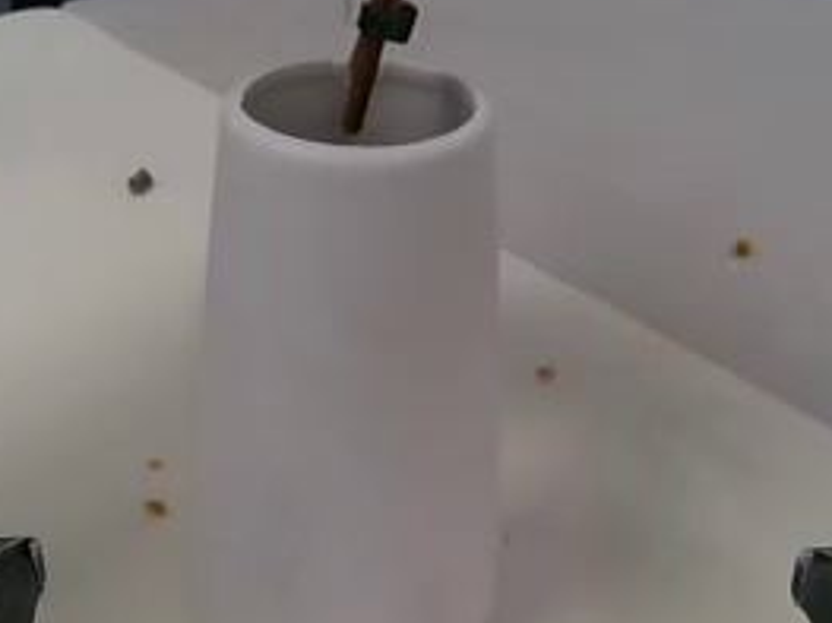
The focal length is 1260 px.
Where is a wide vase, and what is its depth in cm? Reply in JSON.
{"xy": [349, 390], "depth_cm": 25.5}
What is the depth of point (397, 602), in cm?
28.4
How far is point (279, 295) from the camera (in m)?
0.25
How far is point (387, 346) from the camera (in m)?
0.25
